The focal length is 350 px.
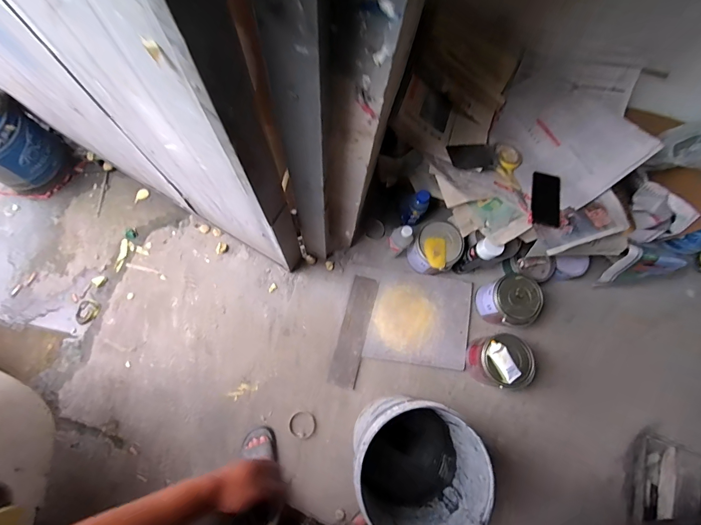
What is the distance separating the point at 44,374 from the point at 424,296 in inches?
53.39

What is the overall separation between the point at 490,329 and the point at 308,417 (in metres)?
0.71

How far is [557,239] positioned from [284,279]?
850mm

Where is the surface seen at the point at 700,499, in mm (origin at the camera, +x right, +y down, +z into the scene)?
(1158, 785, 1159)

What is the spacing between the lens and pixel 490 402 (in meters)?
1.20

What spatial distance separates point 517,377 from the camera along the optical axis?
1.03 m

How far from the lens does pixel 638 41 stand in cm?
101.2

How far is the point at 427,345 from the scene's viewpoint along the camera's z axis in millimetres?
1197

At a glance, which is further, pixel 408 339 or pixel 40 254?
pixel 40 254

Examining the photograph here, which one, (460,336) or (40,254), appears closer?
(460,336)

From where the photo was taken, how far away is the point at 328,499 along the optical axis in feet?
3.46

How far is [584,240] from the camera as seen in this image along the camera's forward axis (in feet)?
3.03

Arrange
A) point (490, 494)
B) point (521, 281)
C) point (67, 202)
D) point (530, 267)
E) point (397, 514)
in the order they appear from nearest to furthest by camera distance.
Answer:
1. point (490, 494)
2. point (397, 514)
3. point (521, 281)
4. point (530, 267)
5. point (67, 202)

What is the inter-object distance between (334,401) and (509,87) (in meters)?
1.16

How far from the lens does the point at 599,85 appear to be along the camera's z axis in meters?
1.06

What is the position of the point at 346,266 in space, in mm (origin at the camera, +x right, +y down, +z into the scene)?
(-16, 15, 1263)

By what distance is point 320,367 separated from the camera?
1.17m

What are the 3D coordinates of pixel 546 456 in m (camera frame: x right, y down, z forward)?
(0.648, 0.640, 1.154)

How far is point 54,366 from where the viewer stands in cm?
123.7

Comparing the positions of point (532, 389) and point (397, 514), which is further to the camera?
point (532, 389)

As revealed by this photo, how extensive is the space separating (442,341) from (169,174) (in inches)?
39.25

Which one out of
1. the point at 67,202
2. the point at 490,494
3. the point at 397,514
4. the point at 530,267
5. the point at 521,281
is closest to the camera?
the point at 490,494

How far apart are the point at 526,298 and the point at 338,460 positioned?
0.78 metres
